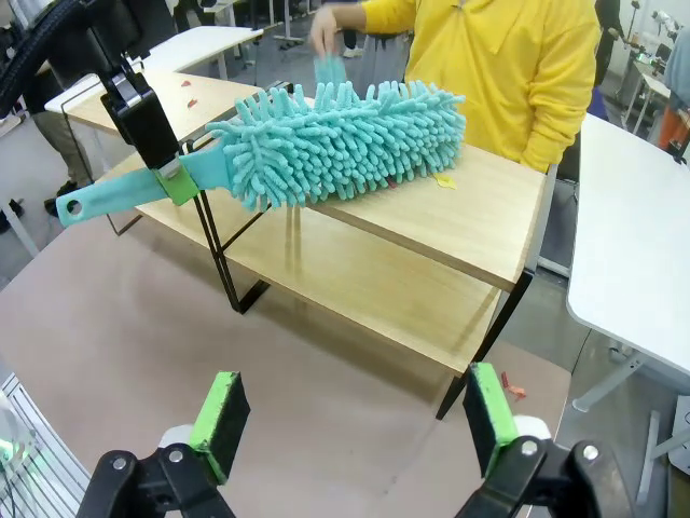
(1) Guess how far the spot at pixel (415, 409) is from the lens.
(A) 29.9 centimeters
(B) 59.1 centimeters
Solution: B
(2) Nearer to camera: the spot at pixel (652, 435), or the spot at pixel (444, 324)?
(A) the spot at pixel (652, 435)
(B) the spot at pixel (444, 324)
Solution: B
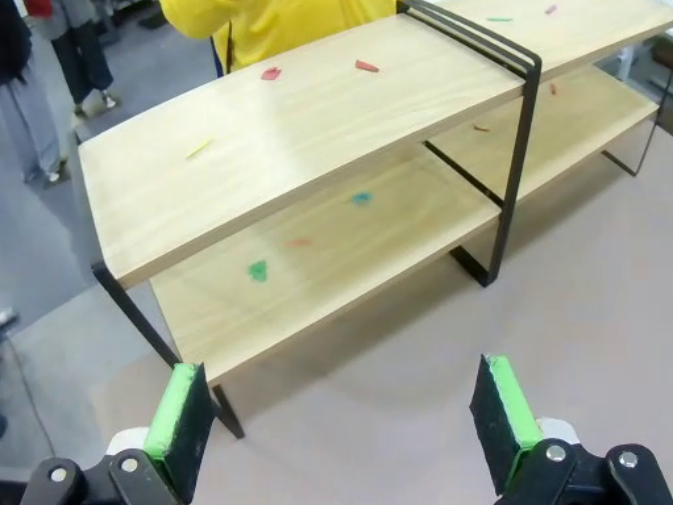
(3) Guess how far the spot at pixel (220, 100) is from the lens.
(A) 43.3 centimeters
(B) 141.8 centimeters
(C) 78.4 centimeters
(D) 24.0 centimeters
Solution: A
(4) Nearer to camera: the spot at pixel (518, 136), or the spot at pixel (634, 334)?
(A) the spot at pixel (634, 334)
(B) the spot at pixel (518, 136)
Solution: B
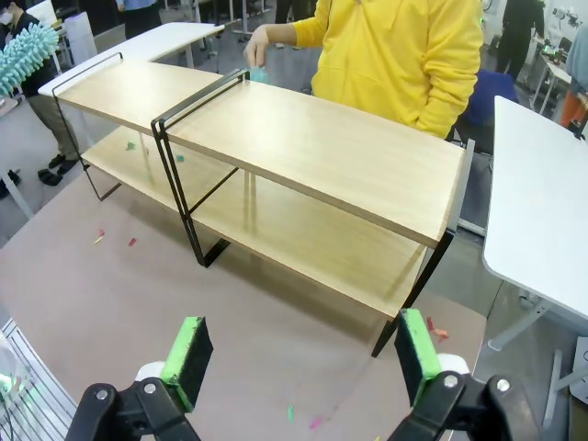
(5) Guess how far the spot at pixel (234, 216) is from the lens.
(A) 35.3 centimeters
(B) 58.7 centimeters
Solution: B
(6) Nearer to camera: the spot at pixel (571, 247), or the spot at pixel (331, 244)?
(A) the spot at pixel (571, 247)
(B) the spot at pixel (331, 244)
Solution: B
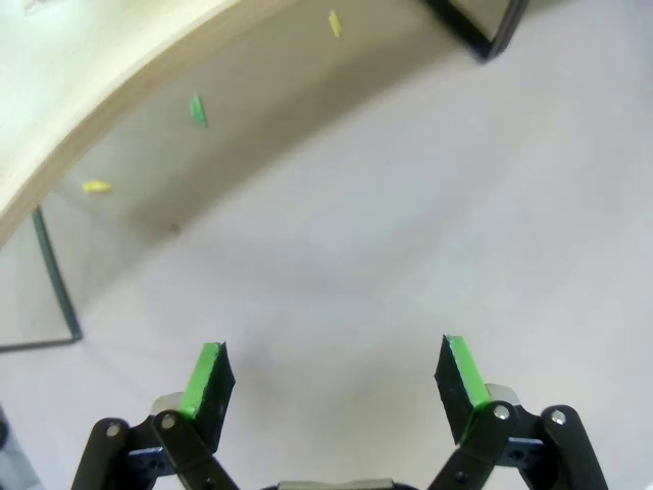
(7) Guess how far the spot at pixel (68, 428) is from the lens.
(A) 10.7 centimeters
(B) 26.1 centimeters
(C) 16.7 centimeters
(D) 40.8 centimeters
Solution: B
